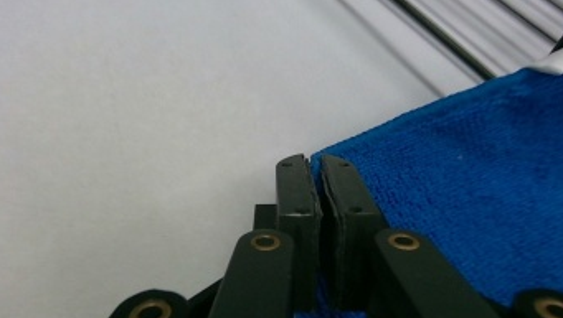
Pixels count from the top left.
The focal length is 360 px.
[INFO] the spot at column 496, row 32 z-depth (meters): 0.184
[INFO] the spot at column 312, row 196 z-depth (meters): 0.081
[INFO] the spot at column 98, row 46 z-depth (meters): 0.157
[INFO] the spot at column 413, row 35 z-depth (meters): 0.177
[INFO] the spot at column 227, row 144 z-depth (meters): 0.138
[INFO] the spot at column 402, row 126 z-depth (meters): 0.102
